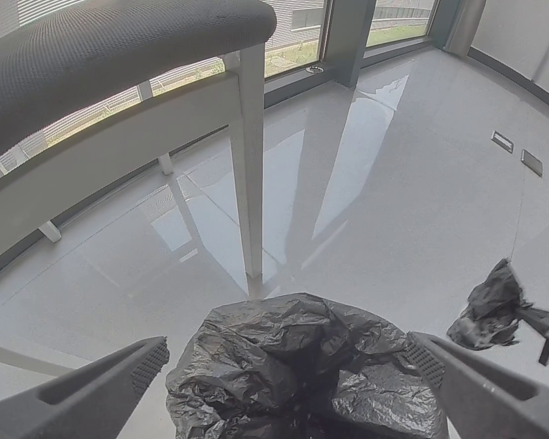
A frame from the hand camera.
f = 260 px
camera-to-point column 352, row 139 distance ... 78.6cm
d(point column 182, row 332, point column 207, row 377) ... 28.2cm
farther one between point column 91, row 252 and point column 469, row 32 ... point column 469, row 32
